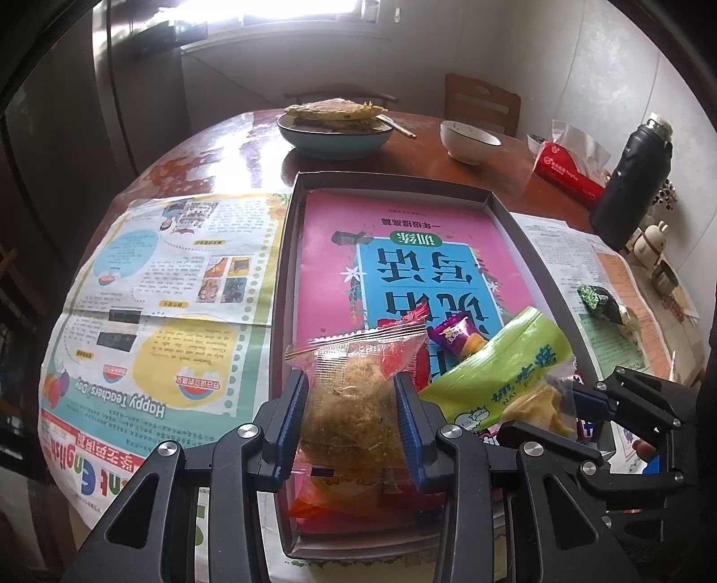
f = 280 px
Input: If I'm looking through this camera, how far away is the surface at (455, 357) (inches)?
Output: 7.1
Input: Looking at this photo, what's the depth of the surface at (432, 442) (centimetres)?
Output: 7.4
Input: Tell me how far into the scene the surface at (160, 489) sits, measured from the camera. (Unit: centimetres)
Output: 4.5
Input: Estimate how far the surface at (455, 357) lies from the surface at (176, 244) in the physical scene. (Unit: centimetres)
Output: 27.9
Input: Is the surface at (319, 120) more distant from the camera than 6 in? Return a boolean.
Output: True
